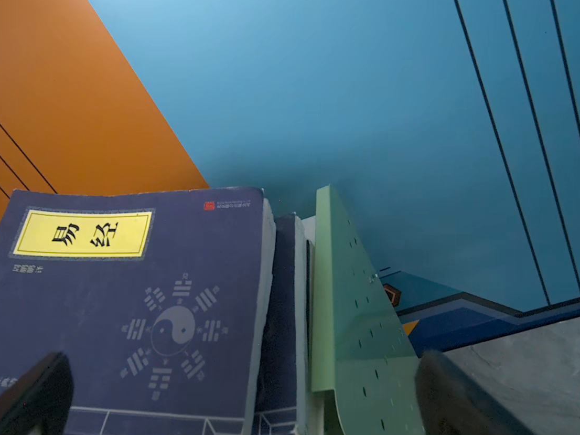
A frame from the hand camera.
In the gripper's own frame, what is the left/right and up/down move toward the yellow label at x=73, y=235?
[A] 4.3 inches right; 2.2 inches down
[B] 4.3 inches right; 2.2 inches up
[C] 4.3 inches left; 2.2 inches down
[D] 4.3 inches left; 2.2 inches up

C

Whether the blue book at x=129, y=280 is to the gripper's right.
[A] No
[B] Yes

A

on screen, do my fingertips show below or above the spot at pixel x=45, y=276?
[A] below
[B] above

A

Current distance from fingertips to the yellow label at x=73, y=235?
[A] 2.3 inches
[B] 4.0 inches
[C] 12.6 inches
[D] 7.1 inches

D

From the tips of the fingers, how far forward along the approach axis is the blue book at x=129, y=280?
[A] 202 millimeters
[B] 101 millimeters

B

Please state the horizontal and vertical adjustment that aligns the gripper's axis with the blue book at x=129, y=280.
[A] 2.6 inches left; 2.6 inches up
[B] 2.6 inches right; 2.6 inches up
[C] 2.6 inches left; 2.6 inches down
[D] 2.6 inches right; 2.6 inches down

C

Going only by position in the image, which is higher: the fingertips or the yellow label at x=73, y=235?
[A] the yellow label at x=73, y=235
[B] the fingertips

A

